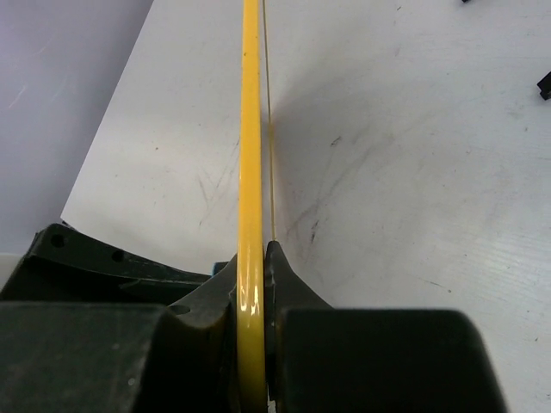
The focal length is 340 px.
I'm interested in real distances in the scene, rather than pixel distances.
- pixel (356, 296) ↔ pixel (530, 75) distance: 263 mm
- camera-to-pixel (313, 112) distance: 432 mm
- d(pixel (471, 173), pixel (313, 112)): 202 mm
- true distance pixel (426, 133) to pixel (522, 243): 136 mm
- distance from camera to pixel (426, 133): 345 mm
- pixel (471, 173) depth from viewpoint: 312 mm
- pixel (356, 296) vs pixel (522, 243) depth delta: 63 mm
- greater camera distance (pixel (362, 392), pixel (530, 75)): Pixel (530, 75)
